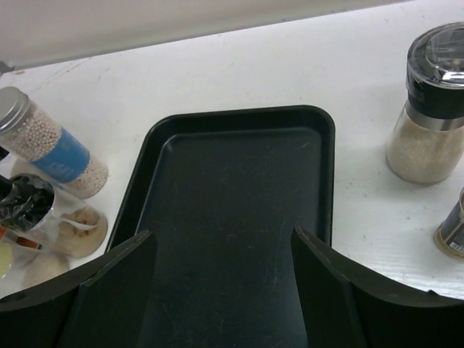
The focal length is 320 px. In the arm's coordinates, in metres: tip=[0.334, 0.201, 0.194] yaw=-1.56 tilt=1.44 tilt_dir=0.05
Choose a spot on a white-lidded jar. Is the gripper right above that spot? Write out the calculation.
White-lidded jar: pixel (11, 120)
Going straight down, the gripper lands at: (285, 311)
Gap right in the picture: about -0.234 m
Gap up in the picture: about 0.170 m
Picture right, in the arm's axes = (cos(yaw), sin(yaw)) = (cos(-1.56), sin(-1.56)) = (0.011, -1.000)
Picture up, in the arm's axes = (-sin(yaw), cos(yaw)) = (1.000, 0.011)
Move = gap right * picture right + gap up * picture up = -0.234 * (0.011, -1.000) + 0.170 * (1.000, 0.011) = (0.167, 0.236) m
New position = tip + move = (0.334, 0.201) + (0.167, 0.236) = (0.501, 0.437) m
Distance to move = sqrt(0.167^2 + 0.236^2) = 0.289 m
Lined up (within 0.02 m)? 0.289 >= 0.02, so no
